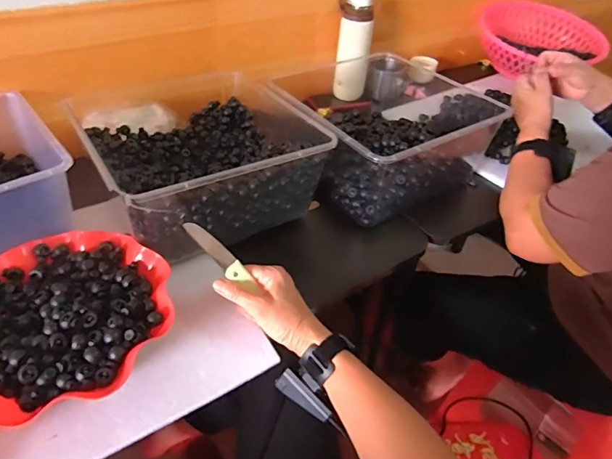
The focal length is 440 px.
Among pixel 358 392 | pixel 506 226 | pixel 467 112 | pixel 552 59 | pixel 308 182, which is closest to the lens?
pixel 358 392

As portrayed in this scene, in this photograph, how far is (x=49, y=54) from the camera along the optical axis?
686mm

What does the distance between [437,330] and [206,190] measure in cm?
70.3

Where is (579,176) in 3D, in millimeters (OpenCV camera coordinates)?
(375, -75, 612)

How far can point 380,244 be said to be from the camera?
0.700 meters

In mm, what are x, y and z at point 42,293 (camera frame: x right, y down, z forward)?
(-284, 68, 464)

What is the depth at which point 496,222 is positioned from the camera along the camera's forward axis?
0.719 meters

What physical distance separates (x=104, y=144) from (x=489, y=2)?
1.044 metres

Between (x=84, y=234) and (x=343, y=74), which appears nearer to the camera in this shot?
(x=84, y=234)

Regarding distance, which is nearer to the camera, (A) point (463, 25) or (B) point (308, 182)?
(B) point (308, 182)

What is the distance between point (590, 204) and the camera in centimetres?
57.1

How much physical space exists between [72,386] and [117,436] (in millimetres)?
67

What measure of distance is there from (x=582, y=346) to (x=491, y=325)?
19.0 cm

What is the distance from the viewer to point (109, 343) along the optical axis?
421 millimetres

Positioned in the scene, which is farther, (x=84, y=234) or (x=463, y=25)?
(x=463, y=25)

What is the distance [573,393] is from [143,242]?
76.5 centimetres

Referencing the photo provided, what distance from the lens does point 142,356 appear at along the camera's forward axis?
48.6 centimetres

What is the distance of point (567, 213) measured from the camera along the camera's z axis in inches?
23.14

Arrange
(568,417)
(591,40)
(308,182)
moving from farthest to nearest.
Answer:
(568,417) → (591,40) → (308,182)

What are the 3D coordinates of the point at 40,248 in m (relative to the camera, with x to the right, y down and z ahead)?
(-0.315, 0.021, 0.508)

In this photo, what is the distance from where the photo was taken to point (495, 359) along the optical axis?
902mm

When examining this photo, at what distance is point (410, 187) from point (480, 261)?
3.657 ft

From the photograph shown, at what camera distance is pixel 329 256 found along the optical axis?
719mm
